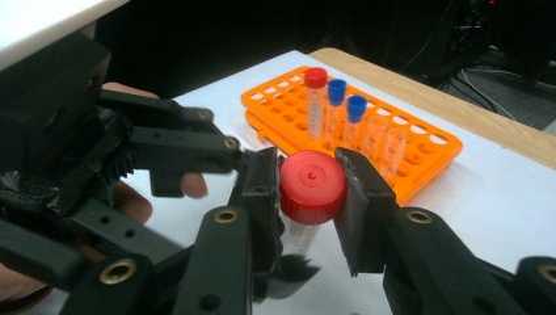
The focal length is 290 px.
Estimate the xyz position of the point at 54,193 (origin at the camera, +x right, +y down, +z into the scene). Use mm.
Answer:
(-77, 13, 98)

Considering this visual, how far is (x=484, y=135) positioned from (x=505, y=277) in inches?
16.03

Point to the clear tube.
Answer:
[306,197]

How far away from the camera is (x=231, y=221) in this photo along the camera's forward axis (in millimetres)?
66

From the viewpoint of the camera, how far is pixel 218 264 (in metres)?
0.05

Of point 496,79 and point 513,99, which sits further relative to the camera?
point 496,79

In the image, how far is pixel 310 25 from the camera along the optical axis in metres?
1.44

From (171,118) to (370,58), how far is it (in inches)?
61.93

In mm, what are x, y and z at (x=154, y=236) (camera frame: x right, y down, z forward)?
(-42, 27, 97)

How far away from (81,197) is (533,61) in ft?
5.95

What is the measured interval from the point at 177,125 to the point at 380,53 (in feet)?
5.09

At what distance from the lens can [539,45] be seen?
4.236 feet

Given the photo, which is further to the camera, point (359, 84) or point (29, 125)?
point (359, 84)

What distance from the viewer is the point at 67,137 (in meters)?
0.11

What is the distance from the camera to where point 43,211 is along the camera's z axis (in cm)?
9.6

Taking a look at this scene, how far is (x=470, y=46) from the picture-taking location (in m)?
1.60

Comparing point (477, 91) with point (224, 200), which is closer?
point (224, 200)

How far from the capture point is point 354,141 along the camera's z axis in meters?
0.26
